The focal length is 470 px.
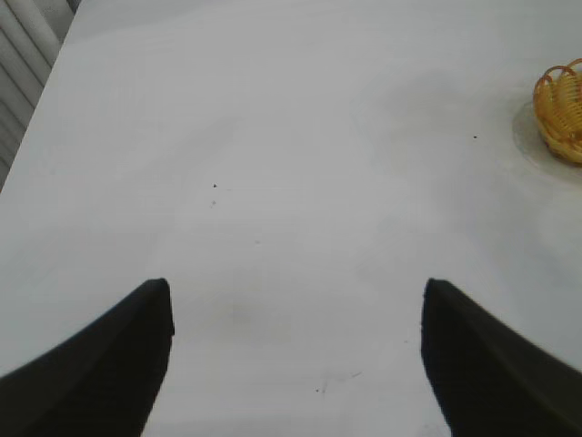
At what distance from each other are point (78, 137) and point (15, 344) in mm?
216

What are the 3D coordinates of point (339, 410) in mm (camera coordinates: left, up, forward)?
(-29, -139, 322)

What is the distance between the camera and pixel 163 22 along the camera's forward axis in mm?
595

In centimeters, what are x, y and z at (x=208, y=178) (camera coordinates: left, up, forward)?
(8.3, 2.6, 44.4)

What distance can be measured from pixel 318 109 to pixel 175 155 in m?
0.154

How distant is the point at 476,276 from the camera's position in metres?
0.374

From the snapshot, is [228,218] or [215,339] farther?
[228,218]

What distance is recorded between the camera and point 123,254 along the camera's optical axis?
1.311ft

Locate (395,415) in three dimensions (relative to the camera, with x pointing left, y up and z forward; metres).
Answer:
(-0.066, -0.141, 0.318)

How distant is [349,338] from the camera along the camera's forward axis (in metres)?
0.350

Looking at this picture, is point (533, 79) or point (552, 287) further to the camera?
point (533, 79)

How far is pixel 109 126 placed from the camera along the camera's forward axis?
491 millimetres

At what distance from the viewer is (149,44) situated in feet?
1.869

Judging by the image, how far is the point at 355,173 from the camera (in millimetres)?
441

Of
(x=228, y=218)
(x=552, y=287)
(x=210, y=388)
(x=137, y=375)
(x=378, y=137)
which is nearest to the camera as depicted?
(x=137, y=375)

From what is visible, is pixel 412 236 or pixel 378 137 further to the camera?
pixel 378 137

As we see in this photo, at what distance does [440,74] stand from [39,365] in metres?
0.512

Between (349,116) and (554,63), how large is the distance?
24.0 centimetres

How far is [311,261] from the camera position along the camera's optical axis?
0.389m

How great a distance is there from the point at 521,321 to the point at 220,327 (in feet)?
0.738

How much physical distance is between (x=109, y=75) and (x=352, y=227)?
33.8 centimetres

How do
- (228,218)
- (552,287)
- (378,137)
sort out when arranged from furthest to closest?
(378,137) → (228,218) → (552,287)

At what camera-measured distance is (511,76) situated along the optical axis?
51.2cm
